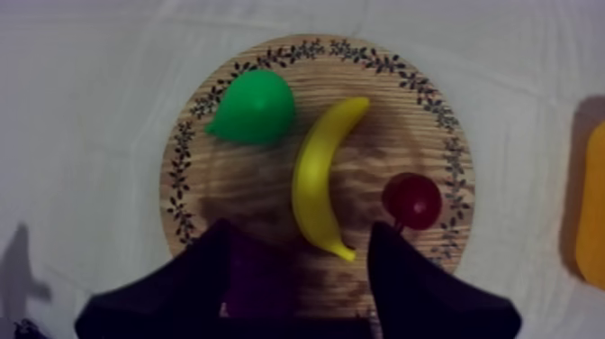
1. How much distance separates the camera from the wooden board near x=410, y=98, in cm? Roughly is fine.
32 centimetres
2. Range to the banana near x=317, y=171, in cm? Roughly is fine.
30 centimetres
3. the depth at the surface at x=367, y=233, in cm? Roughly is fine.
32 centimetres
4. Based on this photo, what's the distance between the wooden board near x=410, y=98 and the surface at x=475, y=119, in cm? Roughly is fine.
7 centimetres
